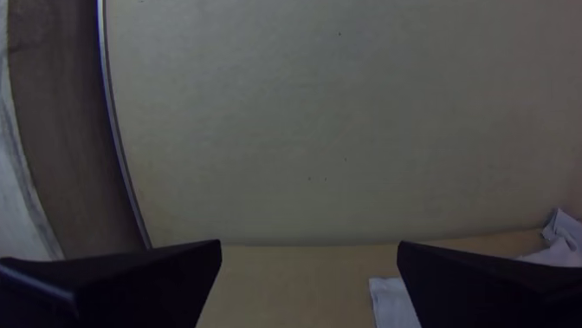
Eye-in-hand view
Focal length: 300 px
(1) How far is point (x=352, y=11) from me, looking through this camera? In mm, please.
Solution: Depth: 424 mm.
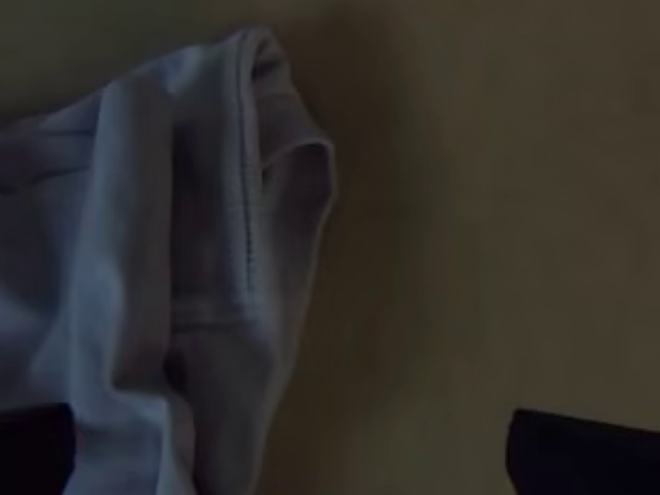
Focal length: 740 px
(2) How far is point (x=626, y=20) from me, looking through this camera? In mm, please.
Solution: Depth: 248 mm.
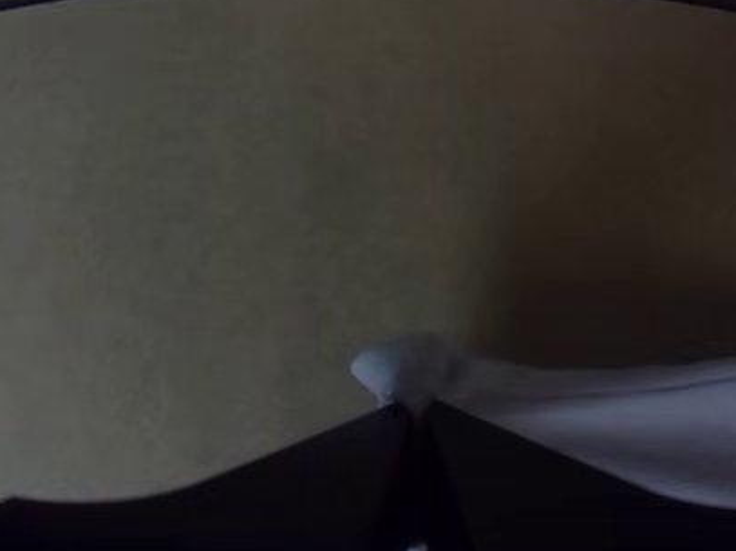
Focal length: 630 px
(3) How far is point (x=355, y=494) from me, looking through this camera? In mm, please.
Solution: Depth: 64 mm.
